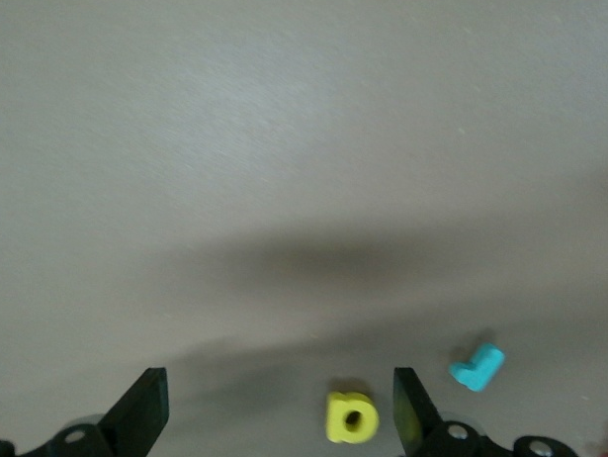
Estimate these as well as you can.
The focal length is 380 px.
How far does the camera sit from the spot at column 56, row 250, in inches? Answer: 7.3
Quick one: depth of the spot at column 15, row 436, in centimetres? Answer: 19.6
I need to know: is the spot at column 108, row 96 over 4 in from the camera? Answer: Yes.
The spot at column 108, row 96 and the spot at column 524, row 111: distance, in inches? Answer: 7.9
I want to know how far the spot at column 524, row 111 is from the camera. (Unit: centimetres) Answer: 18.7
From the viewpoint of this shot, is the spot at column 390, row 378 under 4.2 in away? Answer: No.
